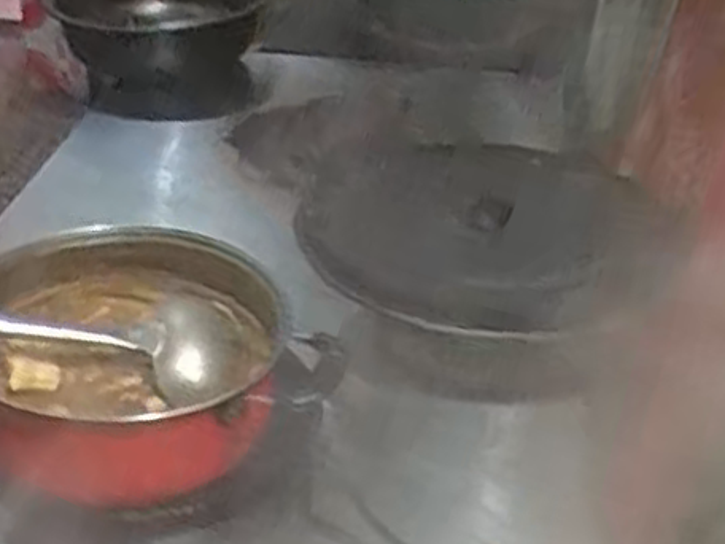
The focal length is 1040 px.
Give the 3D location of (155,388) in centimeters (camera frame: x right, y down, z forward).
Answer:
(-15.7, 8.8, 77.4)

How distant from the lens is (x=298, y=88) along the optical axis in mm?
1536

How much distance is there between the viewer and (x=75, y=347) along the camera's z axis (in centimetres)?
79.4

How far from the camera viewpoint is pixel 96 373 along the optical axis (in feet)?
2.59

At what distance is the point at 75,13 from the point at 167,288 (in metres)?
0.71

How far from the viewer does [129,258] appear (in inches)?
34.51

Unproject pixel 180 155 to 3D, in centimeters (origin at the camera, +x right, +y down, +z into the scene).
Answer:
(-24.3, -15.5, 135.9)

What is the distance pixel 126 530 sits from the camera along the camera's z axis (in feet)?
2.61

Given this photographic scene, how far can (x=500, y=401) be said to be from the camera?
0.97m

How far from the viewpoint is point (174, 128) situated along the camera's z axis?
1409 millimetres

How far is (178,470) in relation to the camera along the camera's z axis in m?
0.75

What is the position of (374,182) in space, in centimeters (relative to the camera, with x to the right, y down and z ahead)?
(1.3, -11.3, 131.4)

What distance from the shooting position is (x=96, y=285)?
0.88 meters
